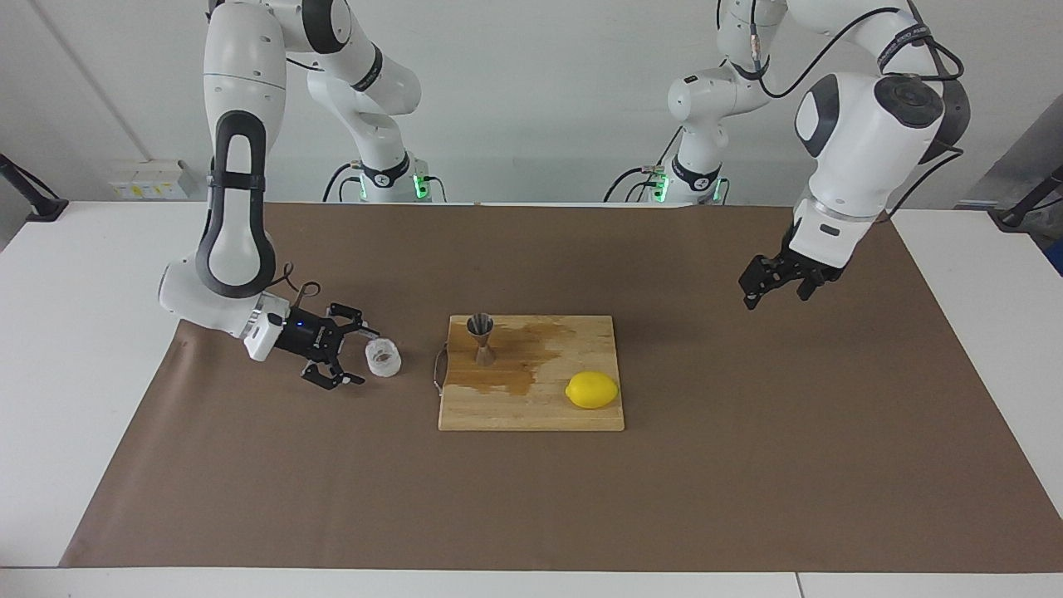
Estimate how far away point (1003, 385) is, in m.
0.980
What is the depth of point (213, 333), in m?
1.018
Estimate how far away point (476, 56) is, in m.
1.598
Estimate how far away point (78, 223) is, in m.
1.187
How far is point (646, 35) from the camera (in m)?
1.550
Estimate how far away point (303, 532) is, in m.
0.806
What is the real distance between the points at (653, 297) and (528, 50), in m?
0.957
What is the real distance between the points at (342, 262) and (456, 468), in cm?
54.6
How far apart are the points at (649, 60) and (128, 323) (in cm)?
155.3
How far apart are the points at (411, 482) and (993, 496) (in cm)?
98.1
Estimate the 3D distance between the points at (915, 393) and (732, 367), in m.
0.342
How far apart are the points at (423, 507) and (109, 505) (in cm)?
50.6
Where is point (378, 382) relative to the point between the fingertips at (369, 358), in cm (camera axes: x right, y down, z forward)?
1.0, 4.7, 1.7
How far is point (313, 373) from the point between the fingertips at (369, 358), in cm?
11.1
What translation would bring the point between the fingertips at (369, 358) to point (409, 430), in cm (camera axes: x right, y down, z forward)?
8.3, 12.3, -4.2
